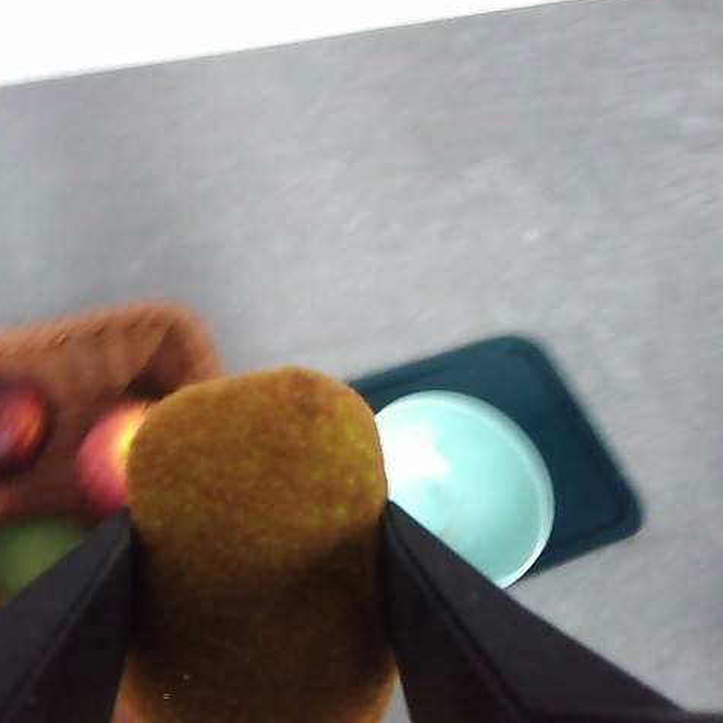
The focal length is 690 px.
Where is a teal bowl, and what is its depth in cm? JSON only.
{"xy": [465, 468], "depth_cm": 46.5}
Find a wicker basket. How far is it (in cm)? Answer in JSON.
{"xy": [146, 349], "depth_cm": 44.6}
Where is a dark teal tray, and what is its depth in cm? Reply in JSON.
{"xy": [509, 372], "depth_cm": 51.7}
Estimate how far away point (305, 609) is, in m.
0.103
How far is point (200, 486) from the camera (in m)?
0.104
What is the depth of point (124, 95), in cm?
61.7
